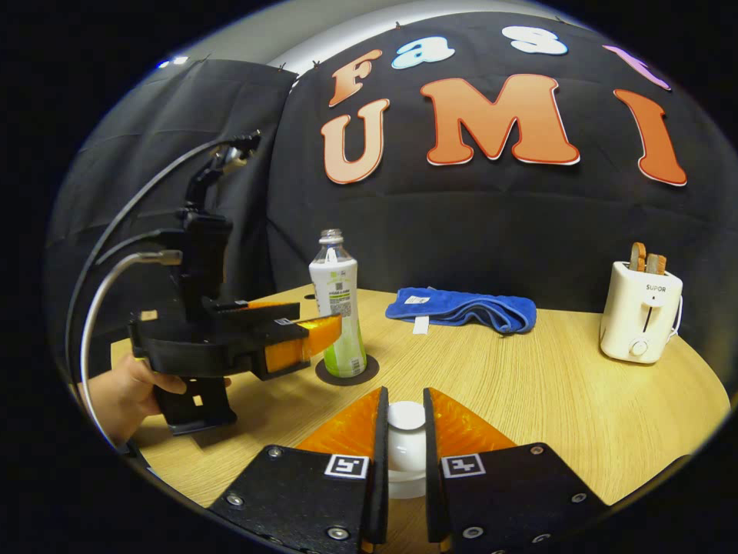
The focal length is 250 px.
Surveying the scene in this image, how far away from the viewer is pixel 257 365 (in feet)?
0.51

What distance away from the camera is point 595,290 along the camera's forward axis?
0.37 meters

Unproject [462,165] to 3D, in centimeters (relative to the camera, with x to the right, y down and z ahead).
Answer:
(21.2, -30.6, 49.8)

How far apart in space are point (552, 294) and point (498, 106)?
0.53 metres

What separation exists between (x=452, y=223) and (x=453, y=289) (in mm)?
193

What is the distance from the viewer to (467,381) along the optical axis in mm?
279

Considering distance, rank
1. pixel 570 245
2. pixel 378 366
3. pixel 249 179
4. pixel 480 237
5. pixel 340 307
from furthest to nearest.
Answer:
pixel 249 179 → pixel 480 237 → pixel 570 245 → pixel 378 366 → pixel 340 307

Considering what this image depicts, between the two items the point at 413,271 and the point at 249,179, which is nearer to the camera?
the point at 413,271

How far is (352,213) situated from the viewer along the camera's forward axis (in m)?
0.75

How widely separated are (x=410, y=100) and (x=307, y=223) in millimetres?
602

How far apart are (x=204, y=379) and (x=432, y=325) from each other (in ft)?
1.41

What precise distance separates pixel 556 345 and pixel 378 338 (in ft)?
1.08

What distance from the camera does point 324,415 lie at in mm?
235

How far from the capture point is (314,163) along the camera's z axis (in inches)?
32.43

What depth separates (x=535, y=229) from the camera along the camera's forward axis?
16.94 inches

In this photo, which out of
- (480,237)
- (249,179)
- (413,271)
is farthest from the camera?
(249,179)

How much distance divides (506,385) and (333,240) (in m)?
0.30

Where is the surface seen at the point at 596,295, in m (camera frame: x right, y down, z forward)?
(0.500, 0.044, 0.367)

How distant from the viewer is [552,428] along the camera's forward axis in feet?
0.49

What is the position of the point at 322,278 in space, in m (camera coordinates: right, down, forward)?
(-0.053, 0.002, 0.274)

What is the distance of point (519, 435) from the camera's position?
0.16 metres

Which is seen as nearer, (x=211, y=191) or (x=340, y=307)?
(x=340, y=307)

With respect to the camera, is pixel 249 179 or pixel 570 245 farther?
pixel 249 179
